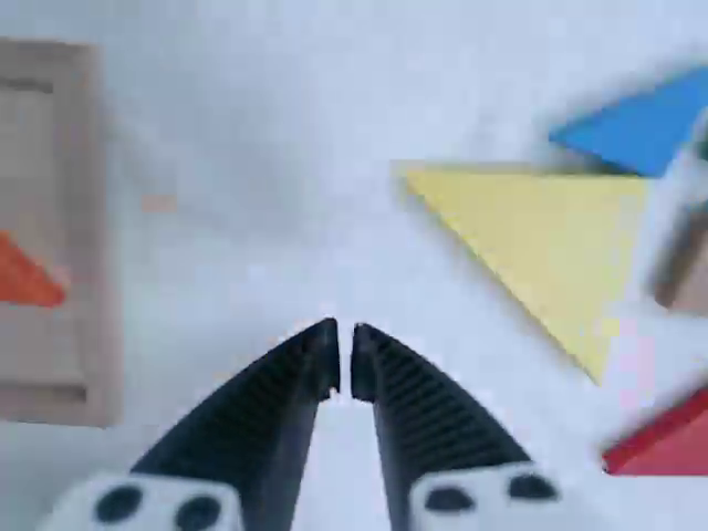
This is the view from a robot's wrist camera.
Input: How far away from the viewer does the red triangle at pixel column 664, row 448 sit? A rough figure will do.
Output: about 16 cm
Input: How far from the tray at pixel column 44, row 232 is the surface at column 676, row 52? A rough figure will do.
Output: about 18 cm
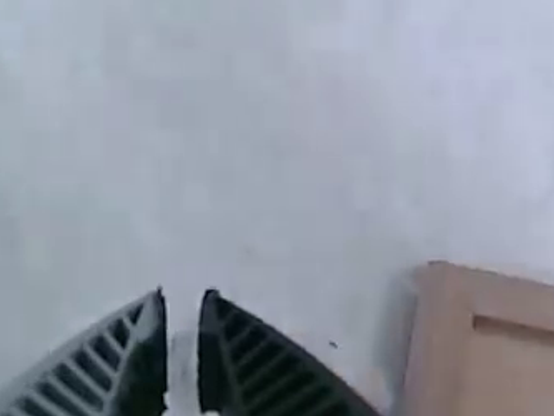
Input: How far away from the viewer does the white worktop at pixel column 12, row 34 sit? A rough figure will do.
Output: about 16 cm
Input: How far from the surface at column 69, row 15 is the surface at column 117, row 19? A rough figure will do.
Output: about 1 cm
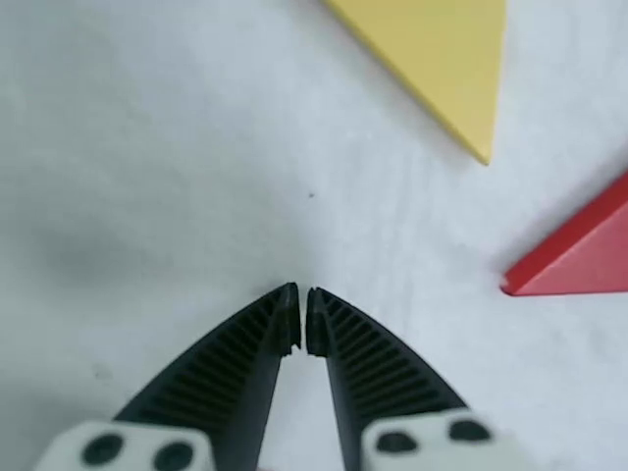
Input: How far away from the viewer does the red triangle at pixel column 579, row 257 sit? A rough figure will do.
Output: about 11 cm
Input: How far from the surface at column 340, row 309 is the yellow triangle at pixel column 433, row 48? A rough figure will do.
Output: about 7 cm
